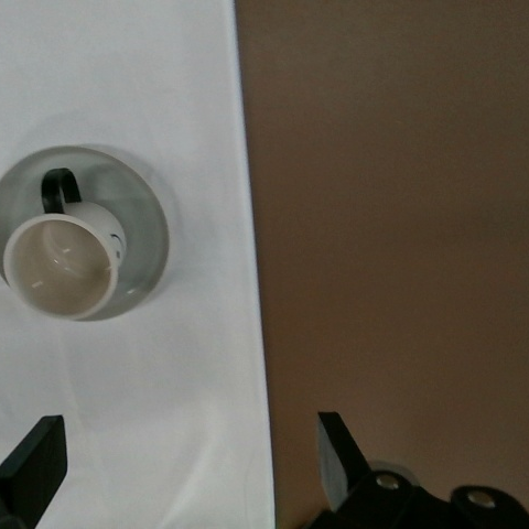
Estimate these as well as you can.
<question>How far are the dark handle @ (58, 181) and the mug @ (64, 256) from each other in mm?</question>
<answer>118 mm</answer>
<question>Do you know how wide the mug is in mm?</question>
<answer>87 mm</answer>
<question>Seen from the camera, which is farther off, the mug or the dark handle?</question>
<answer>the mug</answer>
